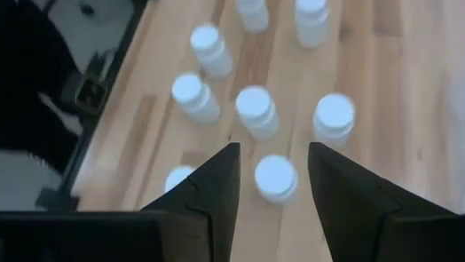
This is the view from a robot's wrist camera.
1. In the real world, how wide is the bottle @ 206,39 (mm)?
The bottle @ 206,39: about 39 mm.
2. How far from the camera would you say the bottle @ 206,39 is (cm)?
About 34.5 cm from the camera.
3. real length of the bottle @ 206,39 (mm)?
Approximately 76 mm.
